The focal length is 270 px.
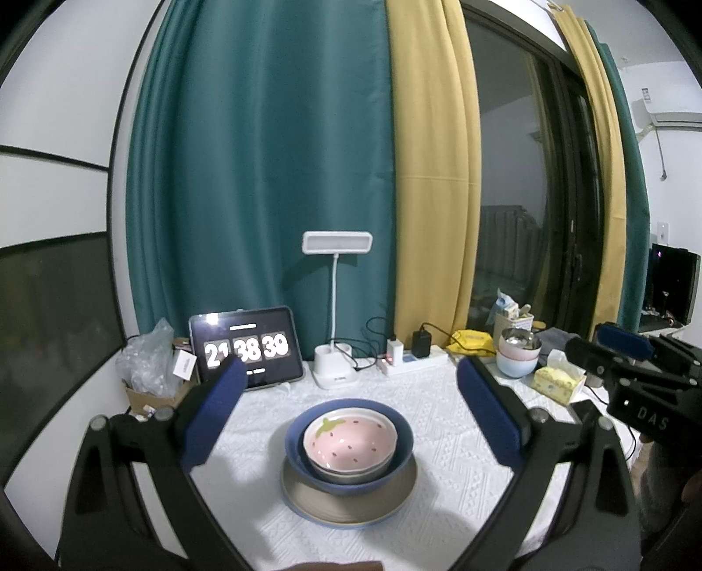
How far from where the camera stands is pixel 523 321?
0.665m

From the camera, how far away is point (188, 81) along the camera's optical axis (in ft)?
1.379

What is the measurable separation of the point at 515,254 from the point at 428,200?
3.397ft

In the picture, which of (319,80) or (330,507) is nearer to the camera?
(330,507)

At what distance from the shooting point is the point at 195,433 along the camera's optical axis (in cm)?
6.5

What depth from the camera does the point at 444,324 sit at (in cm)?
72.8

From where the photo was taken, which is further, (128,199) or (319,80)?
(319,80)

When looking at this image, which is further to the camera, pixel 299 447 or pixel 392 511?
pixel 299 447

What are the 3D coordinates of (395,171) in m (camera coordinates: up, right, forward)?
(0.280, 0.114, 0.626)

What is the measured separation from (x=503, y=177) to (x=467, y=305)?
900 millimetres

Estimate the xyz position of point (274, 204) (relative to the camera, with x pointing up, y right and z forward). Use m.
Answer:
(0.185, -0.176, 0.601)

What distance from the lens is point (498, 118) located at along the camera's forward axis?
42.12 inches

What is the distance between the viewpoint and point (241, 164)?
540mm

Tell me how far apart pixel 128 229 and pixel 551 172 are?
1.767m

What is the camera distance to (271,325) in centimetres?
60.2

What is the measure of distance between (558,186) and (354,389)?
138.3 centimetres

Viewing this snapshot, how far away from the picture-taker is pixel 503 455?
2.58 inches

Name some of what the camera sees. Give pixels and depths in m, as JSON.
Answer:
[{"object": "beige plate", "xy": [352, 505], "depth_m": 0.278}, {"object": "blue bowl", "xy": [396, 444], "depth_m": 0.297}, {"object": "white desk lamp", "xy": [335, 367], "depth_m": 0.621}, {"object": "pink strawberry bowl", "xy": [349, 444], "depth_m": 0.346}, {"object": "white textured cloth", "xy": [461, 475], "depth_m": 0.320}, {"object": "tablet clock", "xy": [246, 347], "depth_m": 0.556}]
